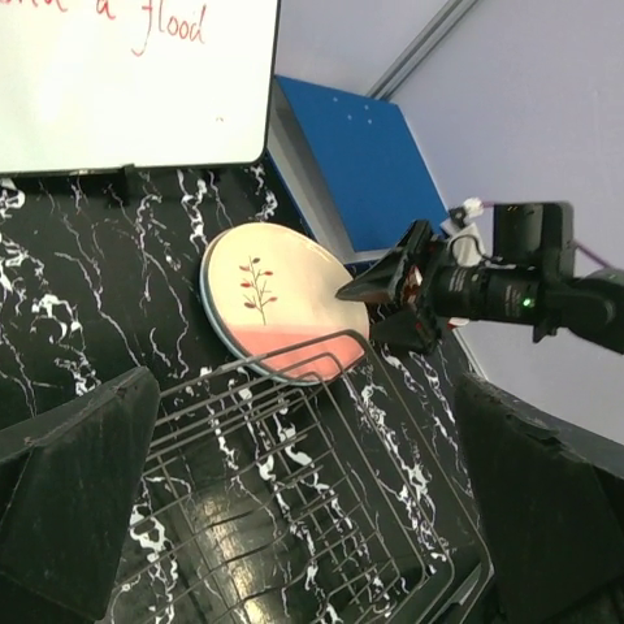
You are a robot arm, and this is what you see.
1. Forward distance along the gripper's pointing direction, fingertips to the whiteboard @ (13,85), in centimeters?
~34.2 cm.
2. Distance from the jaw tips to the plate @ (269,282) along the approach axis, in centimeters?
~32.6 cm.
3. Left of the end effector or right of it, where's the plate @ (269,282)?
Left.
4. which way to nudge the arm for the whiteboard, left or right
Left.
